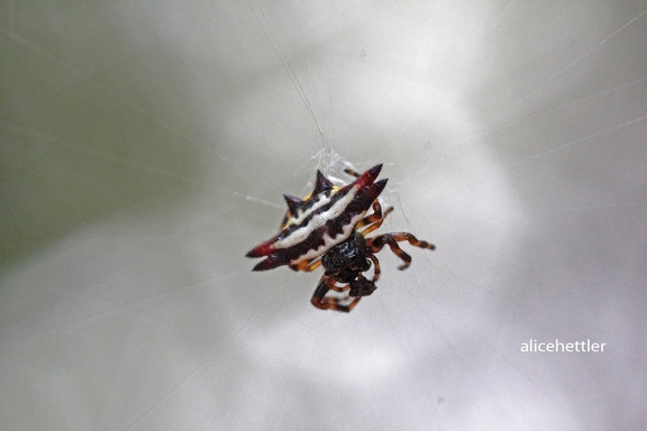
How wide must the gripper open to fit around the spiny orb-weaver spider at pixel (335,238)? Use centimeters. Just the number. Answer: 1.0
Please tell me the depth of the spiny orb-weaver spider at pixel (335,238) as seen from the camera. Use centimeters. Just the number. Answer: 4.0
